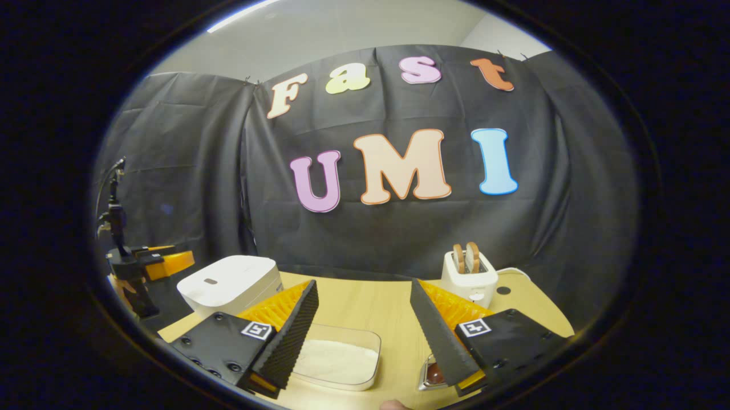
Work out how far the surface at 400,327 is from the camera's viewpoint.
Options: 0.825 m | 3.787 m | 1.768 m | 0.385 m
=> 0.385 m
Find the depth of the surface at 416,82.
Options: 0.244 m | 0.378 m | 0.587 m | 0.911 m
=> 0.587 m
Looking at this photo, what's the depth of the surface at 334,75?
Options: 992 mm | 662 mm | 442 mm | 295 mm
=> 662 mm
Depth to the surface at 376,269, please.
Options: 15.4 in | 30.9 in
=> 30.9 in
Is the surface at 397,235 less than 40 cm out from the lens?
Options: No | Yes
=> No
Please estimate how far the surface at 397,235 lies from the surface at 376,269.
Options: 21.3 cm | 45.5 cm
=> 21.3 cm
